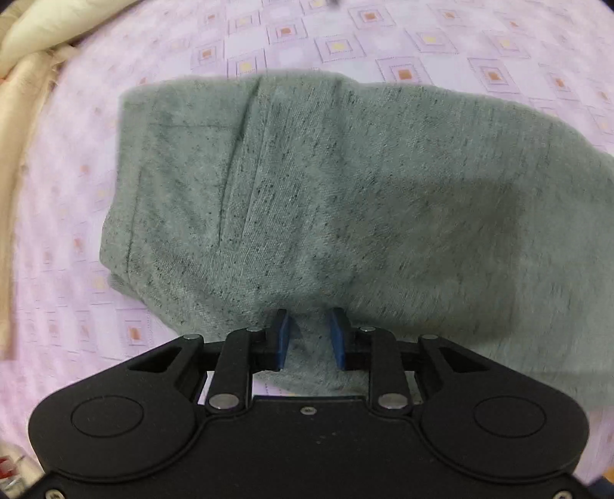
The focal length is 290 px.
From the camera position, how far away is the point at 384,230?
0.14 m

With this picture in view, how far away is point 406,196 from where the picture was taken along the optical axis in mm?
139

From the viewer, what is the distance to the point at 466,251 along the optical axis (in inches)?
5.33

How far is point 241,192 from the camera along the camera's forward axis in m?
0.15

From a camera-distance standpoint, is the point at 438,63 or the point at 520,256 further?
the point at 438,63

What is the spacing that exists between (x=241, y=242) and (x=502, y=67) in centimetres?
24.0

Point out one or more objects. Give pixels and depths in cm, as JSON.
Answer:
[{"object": "lilac bedsheet", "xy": [422, 42], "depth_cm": 16.7}]

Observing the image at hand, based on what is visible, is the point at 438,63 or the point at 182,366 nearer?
the point at 182,366

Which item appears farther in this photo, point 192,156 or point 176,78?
point 176,78

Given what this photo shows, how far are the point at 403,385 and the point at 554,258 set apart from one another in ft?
0.45

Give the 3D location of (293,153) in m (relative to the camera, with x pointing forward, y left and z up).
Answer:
(0.147, 0.008, 0.055)

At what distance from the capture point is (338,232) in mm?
143

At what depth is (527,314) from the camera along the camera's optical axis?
127 mm

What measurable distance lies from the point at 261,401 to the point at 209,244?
112mm

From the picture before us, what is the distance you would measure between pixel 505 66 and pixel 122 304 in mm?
355

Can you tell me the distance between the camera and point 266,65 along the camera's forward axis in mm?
187

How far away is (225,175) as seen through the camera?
15.4 centimetres

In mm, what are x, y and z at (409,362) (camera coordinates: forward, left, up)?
(91, -35, -37)
